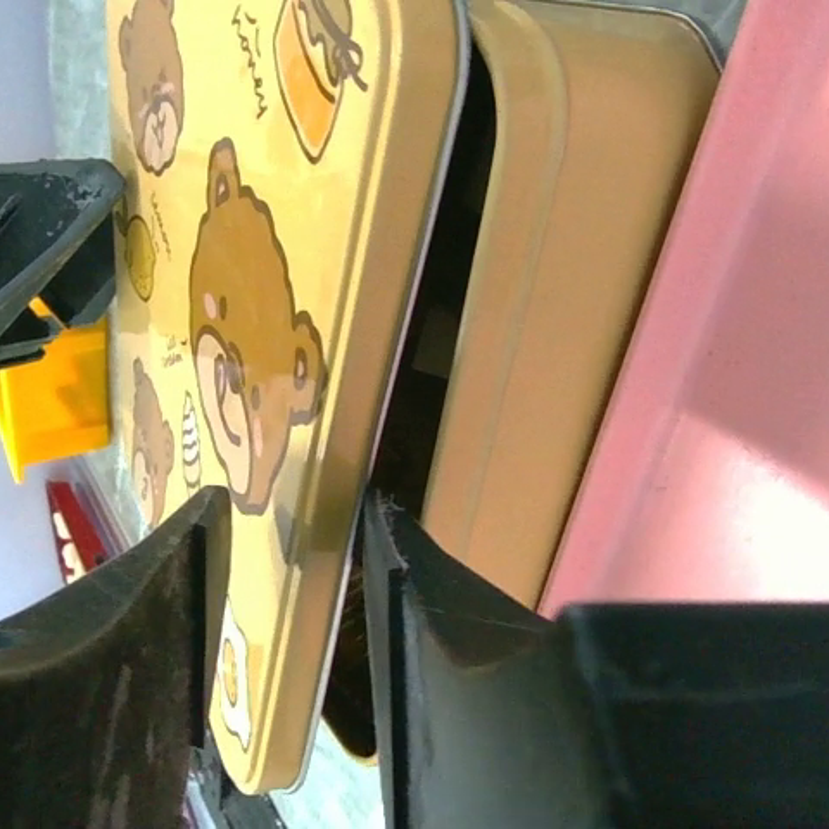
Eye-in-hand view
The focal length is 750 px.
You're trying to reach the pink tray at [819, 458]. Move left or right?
Right.
